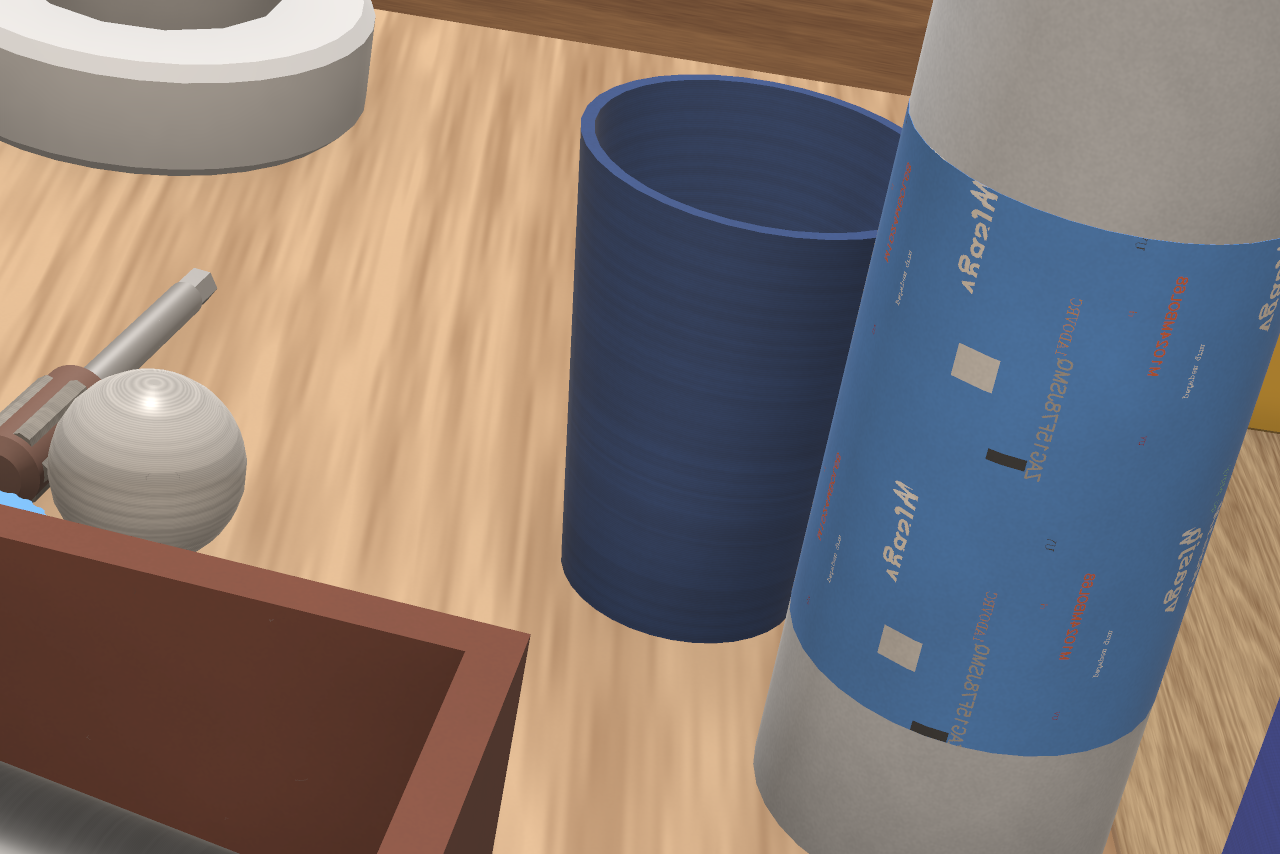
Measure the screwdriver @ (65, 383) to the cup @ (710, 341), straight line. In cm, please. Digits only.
16.0
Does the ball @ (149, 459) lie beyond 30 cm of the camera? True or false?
true
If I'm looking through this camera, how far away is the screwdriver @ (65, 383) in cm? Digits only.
56.3
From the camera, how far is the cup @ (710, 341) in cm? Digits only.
50.0
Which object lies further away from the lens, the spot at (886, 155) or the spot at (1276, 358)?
spot at (1276, 358)
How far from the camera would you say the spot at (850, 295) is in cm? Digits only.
49.7
